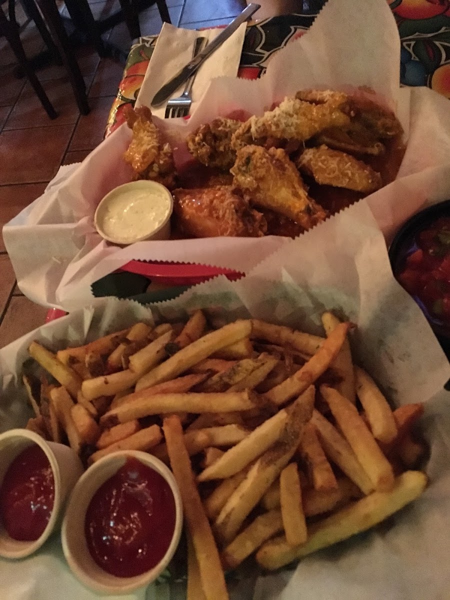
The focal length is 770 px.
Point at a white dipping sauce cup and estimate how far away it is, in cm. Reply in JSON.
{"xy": [79, 518], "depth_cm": 39.1}
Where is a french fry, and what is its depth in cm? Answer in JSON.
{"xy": [346, 521], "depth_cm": 38.2}
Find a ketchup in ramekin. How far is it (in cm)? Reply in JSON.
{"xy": [130, 521], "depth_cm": 38.5}
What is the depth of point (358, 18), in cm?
53.5
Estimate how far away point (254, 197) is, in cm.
52.7
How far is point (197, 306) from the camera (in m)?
0.48
